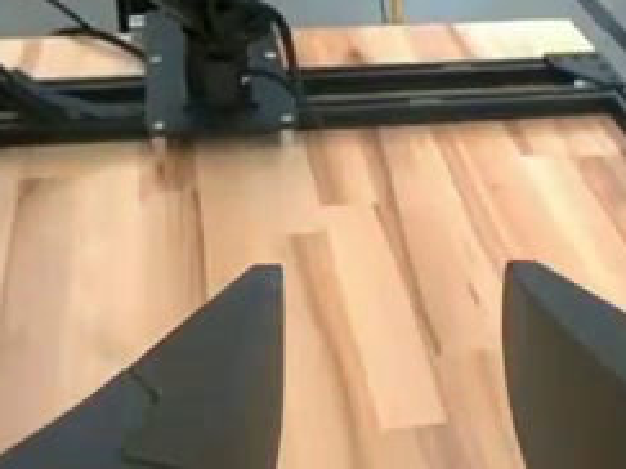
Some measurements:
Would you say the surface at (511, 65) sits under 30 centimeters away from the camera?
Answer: no
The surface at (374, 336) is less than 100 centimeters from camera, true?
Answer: yes
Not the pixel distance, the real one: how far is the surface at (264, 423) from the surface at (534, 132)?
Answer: roughly 69.8 centimeters
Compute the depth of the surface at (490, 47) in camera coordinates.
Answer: roughly 83.5 centimeters
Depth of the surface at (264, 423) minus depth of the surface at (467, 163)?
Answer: roughly -62.0 centimeters
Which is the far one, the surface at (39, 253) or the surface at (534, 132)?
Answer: the surface at (534, 132)
